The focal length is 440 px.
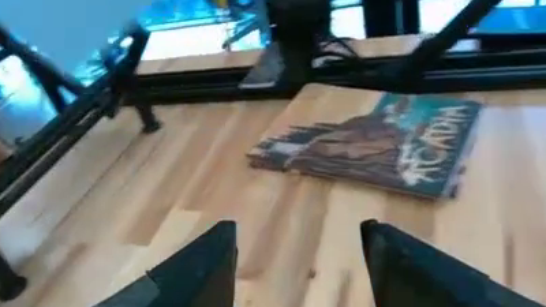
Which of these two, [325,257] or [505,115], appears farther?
[505,115]

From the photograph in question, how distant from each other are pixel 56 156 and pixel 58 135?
0.040 meters

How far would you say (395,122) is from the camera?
49.0cm

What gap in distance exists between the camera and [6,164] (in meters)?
0.389

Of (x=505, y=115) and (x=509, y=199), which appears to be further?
(x=505, y=115)

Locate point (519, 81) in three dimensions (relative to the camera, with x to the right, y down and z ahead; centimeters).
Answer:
(28.0, -8.2, 50.8)

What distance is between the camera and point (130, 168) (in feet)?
1.804

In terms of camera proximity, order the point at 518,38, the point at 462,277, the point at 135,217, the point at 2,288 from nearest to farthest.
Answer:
the point at 462,277 < the point at 2,288 < the point at 135,217 < the point at 518,38

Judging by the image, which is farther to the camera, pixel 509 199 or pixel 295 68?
pixel 295 68

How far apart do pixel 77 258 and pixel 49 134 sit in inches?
5.03

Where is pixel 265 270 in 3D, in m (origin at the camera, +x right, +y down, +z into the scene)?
(-0.007, 0.100, 0.372)

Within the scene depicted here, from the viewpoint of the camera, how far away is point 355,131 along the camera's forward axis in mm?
490

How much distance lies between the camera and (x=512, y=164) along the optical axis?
41.5 centimetres

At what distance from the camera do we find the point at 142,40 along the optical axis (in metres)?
0.537

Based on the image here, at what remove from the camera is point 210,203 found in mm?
460

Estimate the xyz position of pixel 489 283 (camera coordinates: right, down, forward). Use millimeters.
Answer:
(35, 21, 72)

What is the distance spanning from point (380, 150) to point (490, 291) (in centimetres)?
39.5

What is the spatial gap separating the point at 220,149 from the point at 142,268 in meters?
0.185

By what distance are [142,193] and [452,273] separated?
1.527 feet

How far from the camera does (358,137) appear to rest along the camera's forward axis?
0.483m

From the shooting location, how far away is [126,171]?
1.792ft

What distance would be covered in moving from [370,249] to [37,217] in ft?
1.656

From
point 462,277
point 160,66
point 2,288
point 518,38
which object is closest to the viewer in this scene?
point 462,277
